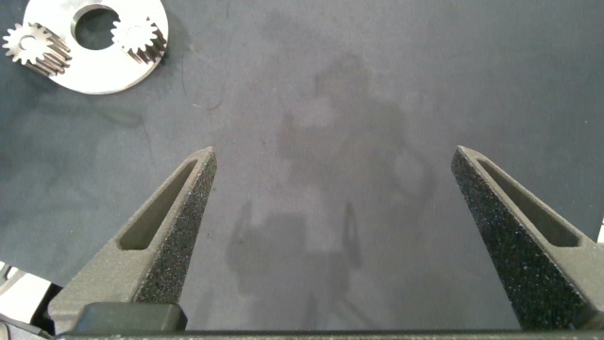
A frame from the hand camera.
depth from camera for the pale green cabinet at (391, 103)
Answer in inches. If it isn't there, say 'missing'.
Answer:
missing
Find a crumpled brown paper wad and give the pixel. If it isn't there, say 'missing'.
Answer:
missing
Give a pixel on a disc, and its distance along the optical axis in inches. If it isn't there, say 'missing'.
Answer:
(94, 70), 12.0 inches
